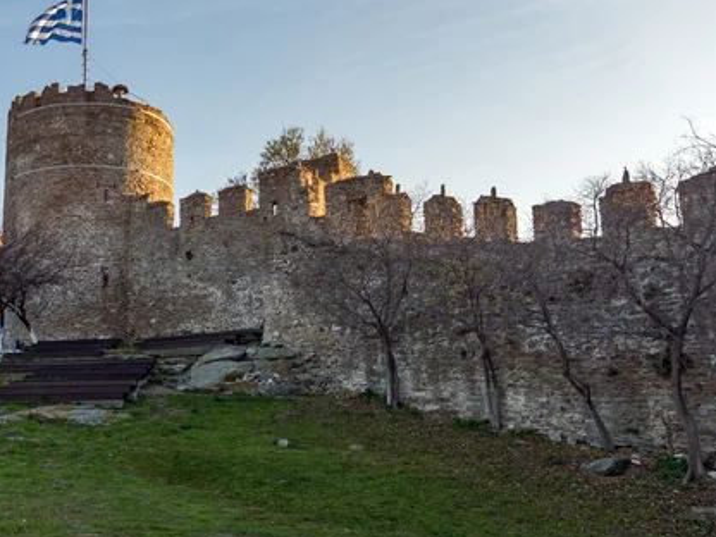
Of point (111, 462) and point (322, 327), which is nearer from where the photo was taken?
point (111, 462)

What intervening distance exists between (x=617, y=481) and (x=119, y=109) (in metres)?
23.3

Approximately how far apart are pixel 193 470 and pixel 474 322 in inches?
318

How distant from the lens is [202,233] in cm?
2860

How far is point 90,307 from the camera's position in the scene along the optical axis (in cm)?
3042

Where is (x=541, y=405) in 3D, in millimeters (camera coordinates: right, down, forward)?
(3785, 2832, 19037)

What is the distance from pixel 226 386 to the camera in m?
21.5

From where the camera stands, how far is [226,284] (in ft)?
90.8

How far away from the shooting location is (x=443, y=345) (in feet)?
67.7

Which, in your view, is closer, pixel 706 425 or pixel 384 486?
pixel 384 486

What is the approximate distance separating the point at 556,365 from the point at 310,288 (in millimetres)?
6418

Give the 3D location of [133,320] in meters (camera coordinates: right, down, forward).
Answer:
(-7.48, 1.75, 29.86)

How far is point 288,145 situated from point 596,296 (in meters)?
23.3

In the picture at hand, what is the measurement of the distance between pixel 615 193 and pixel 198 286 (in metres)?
14.2

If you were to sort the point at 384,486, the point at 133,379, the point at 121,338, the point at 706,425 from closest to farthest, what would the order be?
the point at 384,486, the point at 706,425, the point at 133,379, the point at 121,338

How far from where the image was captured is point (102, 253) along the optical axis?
3053 cm

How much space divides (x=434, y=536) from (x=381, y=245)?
10168 mm

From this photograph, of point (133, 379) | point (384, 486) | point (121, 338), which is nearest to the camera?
point (384, 486)

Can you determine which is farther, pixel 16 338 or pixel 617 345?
pixel 16 338

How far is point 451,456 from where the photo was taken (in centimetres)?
1614

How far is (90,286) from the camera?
30.5 metres

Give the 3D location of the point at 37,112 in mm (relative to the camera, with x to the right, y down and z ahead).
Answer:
(-11526, -5595, 31913)

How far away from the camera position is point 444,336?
2067 centimetres
